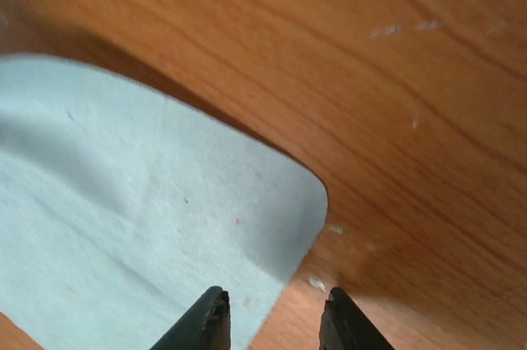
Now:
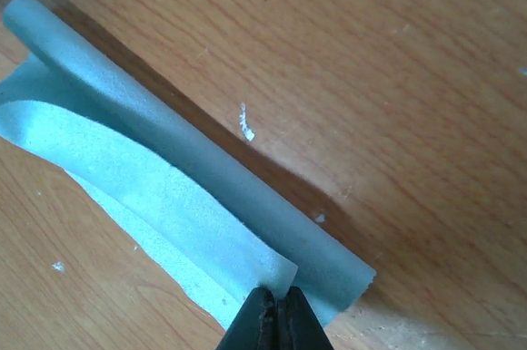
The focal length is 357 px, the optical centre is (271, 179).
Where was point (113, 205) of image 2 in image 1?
[35, 336]
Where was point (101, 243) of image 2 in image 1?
out of view
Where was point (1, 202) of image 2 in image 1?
out of view
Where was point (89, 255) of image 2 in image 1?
out of view
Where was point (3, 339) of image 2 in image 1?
out of view
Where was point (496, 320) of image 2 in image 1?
out of view
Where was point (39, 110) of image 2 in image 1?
out of view
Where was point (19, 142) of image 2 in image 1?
out of view
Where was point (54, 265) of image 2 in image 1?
out of view
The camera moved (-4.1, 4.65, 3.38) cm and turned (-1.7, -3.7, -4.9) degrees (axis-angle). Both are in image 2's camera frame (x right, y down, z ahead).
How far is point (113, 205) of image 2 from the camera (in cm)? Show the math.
Same point in image 1: (35, 336)
Lens distortion: small
Corrected for the turn = (35, 336) rotated by (1.7, 3.7, 4.9) degrees = (58, 299)
Disparity in y = 299 - 205 = 94 px
Pixels from centre = 299 - 179 = 120 px
Depth = (focal length * move down - pixels from centre * move ahead) / disparity = (357 * 4.65 - 120 * 3.38) / 94 = (1660.05 - 405.6) / 94 = 1254.45 / 94 = 13.3 cm
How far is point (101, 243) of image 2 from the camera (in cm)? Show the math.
Same point in image 1: out of view, so can't triangulate
Depth by eye: about 13.9 cm
